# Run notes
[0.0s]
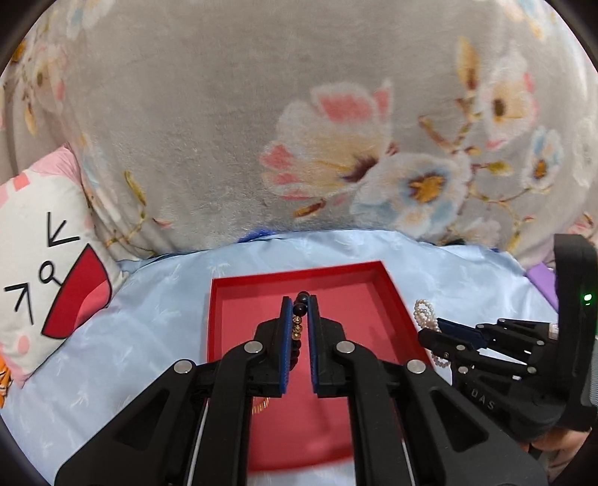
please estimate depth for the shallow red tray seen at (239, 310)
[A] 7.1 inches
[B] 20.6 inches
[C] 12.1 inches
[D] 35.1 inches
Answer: C
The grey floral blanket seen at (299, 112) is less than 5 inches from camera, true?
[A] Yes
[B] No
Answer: B
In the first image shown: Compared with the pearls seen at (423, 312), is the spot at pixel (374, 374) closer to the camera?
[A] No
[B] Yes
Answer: B
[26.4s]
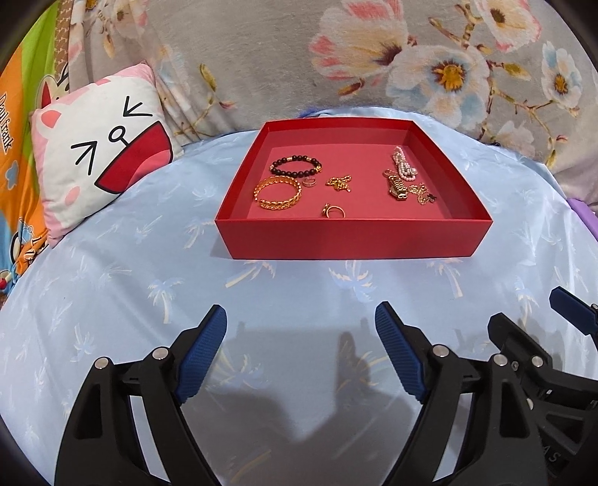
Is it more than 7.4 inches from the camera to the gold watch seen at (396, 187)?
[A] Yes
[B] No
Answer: A
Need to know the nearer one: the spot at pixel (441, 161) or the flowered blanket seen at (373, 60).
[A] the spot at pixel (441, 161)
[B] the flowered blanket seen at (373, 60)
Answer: A
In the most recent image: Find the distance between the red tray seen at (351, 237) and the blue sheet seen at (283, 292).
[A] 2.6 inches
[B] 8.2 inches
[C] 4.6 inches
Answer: A
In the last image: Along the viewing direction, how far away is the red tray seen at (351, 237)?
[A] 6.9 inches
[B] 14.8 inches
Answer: A
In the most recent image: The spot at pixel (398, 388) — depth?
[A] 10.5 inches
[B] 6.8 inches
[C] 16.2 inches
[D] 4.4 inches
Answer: D
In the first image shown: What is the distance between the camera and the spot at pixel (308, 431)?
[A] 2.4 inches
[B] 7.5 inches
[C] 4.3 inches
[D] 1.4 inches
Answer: B
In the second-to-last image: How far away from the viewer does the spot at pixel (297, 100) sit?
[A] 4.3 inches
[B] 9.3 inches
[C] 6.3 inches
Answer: B
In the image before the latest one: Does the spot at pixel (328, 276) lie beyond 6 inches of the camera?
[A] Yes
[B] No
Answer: A
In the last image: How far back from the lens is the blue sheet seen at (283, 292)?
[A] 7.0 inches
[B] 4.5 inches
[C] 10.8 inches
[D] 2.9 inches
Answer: A
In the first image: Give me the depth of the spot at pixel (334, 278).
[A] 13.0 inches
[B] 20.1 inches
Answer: A
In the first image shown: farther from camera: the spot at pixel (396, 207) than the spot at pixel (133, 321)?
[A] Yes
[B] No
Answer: A
